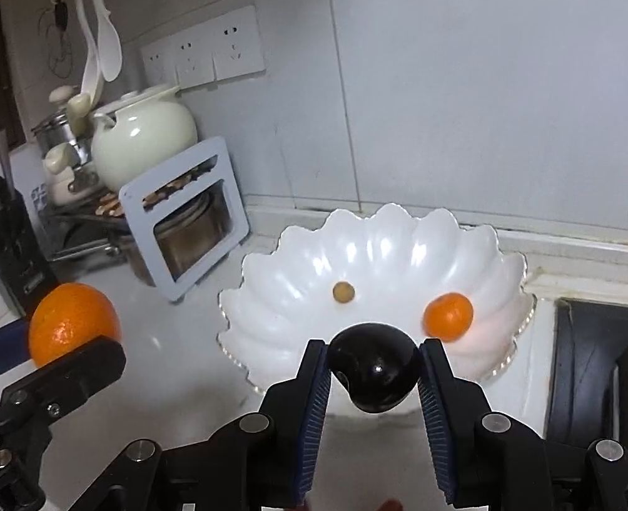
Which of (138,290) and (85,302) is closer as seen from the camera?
(85,302)

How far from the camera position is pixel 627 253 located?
1.057 ft

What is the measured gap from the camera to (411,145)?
415 millimetres

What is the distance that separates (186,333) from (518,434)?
1.385 feet

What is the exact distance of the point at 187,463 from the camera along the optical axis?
74 mm

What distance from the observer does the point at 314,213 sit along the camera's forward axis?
53.2cm

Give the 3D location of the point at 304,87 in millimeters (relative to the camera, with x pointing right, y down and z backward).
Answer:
(-16, -204, -442)

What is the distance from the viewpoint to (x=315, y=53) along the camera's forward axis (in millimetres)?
409

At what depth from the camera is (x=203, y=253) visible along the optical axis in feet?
1.76

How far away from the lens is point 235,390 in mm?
351

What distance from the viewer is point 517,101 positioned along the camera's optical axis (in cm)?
32.4

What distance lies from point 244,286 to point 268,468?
0.32 meters

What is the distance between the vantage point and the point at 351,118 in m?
0.43

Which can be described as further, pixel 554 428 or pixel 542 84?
pixel 542 84

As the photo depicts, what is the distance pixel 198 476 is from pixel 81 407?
1.300 feet

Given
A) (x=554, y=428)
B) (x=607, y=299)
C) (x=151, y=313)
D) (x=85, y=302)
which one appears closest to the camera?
(x=85, y=302)

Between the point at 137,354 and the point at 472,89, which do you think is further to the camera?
the point at 137,354

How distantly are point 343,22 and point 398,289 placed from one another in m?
0.30

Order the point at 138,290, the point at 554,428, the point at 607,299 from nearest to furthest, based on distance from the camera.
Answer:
the point at 554,428
the point at 607,299
the point at 138,290

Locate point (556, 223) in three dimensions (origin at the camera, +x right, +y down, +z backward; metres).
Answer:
(0.268, -0.035, -0.368)

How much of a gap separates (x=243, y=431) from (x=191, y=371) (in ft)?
1.10

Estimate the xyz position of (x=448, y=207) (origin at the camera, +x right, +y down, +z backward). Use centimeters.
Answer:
(15.8, -5.7, -43.3)

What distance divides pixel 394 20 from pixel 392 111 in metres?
0.10
